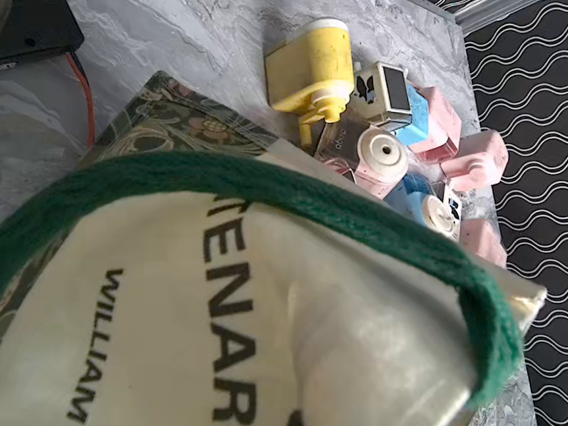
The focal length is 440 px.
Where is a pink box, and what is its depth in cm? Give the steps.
Location: (476, 169)
Endpoints: (466, 136), (483, 186)
Apparent size = √((483 - 466)² + (186 - 136)²) = 53 px
Real size ≈ 7.4 cm
Depth = focal length · real size / apparent size = 440 · 7.4 / 53 = 61.4 cm
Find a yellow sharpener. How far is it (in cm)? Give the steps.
Location: (309, 73)
Endpoints: (276, 109), (350, 52)
Apparent size = √((350 - 276)² + (109 - 52)²) = 93 px
Real size ≈ 8.7 cm
Depth = focal length · real size / apparent size = 440 · 8.7 / 93 = 41.2 cm
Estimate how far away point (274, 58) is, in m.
0.43
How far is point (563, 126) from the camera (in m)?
0.77
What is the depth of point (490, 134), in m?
0.66
